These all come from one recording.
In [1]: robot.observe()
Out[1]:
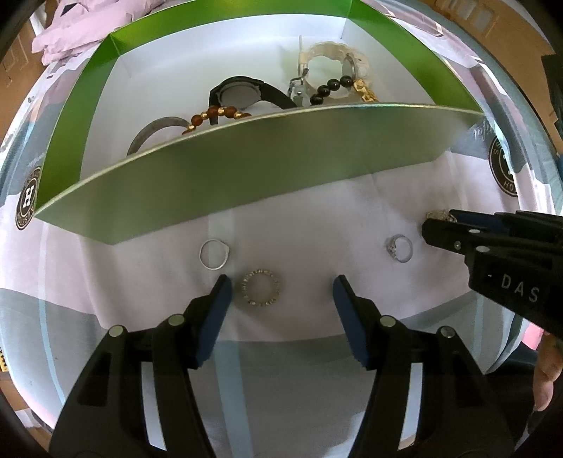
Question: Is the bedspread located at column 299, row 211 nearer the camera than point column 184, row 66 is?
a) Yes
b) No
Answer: a) Yes

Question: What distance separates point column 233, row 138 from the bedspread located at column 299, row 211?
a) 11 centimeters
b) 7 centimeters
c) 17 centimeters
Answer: b) 7 centimeters

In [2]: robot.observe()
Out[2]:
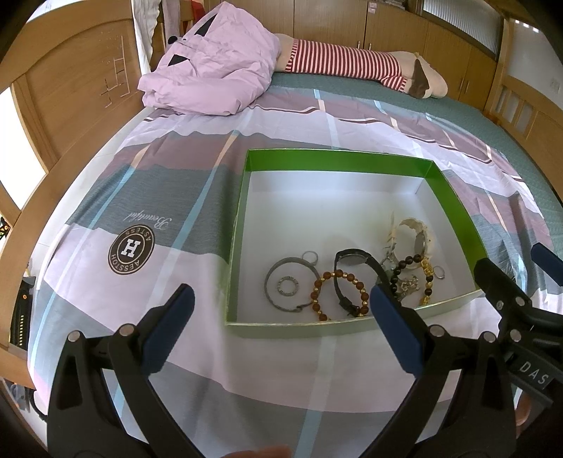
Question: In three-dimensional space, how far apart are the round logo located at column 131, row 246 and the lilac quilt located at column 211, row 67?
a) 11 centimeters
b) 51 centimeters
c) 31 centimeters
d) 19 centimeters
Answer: b) 51 centimeters

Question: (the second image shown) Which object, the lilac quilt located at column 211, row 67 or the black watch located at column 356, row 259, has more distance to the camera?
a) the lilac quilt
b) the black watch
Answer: a) the lilac quilt

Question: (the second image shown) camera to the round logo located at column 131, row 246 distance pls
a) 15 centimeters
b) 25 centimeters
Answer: b) 25 centimeters

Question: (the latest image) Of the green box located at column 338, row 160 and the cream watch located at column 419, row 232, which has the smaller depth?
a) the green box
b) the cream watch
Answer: b) the cream watch

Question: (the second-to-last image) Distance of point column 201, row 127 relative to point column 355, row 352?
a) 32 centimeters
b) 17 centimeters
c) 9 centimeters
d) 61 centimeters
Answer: b) 17 centimeters

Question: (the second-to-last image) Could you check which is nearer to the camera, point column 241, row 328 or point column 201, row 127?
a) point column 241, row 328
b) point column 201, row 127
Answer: a) point column 241, row 328

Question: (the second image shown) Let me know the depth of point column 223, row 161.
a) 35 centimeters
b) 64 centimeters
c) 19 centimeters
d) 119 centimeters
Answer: a) 35 centimeters

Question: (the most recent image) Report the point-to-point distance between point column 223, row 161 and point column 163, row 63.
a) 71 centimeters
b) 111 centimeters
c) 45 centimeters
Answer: c) 45 centimeters

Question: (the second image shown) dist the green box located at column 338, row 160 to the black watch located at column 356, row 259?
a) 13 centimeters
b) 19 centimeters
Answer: a) 13 centimeters

